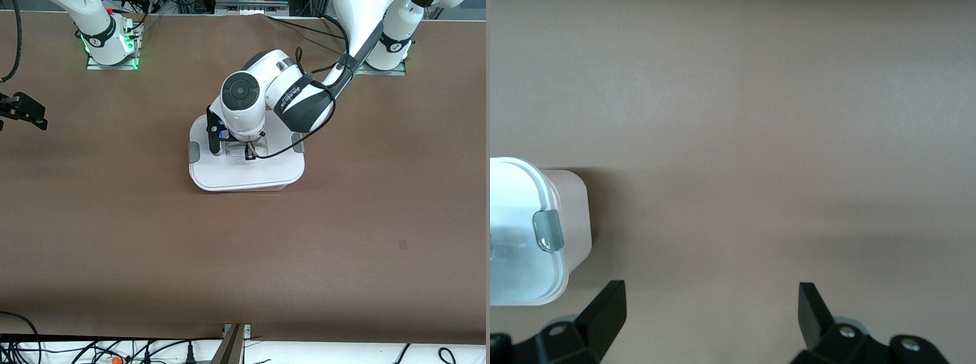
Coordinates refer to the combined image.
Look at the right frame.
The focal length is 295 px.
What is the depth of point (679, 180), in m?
0.587
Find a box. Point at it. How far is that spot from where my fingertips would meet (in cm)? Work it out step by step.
Where the fingertips would meet: at (715, 290), depth ≈ 16.4 cm
Box: at (569, 219), depth ≈ 49.8 cm
Ahead = object depth − fingertip depth = 49.8 − 16.4 = 33.4 cm
Right of the fingertips ≈ -27.2 cm
Down from the fingertips ≈ 0.2 cm
Distance = √(ahead² + right² + down²) = √(33.4² + (-27.2)² + 0.2²) = 43.1 cm
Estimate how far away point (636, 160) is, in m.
0.585
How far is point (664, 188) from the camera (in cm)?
59.1
